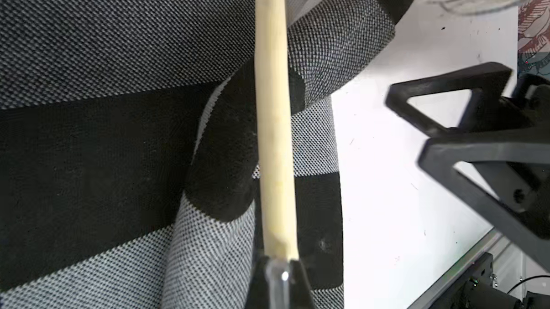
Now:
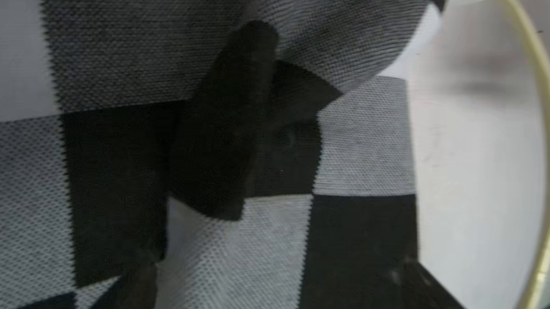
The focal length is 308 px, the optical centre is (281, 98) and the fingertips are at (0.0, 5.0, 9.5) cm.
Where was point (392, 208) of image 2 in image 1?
[317, 185]
